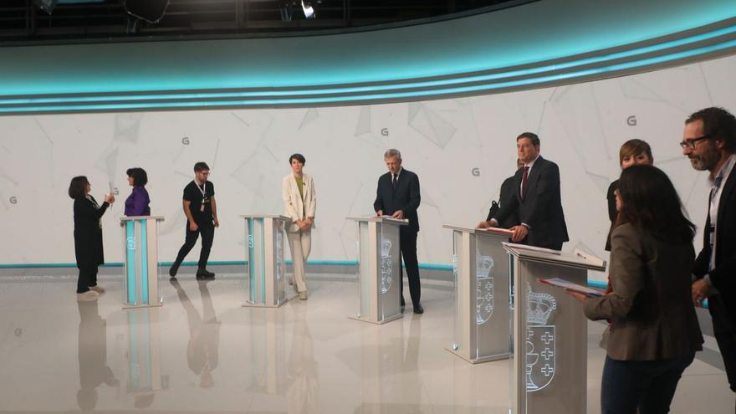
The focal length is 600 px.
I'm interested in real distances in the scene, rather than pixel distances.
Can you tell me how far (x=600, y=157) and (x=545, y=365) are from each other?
4289 millimetres

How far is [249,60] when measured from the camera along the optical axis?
892 centimetres

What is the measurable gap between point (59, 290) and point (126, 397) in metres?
4.65

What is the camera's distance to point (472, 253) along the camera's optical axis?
13.9 feet

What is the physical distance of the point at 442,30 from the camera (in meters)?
8.00

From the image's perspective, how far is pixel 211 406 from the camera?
3424 millimetres

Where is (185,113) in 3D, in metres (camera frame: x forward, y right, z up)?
(9.04, -2.75, 1.41)

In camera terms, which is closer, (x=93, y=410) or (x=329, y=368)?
(x=93, y=410)

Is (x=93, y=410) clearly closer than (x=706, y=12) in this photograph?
Yes

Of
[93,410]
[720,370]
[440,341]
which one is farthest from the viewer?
[440,341]

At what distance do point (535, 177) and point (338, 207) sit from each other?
4.87m

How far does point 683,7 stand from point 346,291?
4700mm

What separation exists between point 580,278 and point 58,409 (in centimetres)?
291

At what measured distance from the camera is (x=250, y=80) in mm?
9008

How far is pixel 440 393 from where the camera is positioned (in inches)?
142

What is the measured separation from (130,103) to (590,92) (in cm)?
649

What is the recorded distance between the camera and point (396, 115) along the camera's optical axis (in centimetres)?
845

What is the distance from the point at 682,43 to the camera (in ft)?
18.5

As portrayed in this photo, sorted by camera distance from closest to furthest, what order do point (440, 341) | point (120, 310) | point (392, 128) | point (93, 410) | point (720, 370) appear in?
point (93, 410), point (720, 370), point (440, 341), point (120, 310), point (392, 128)

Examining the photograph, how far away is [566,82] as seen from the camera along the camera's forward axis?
6836mm

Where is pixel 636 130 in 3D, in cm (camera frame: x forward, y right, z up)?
(610, 273, 78)

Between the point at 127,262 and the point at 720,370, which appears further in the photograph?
the point at 127,262

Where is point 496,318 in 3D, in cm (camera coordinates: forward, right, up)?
(432, 92, -80)
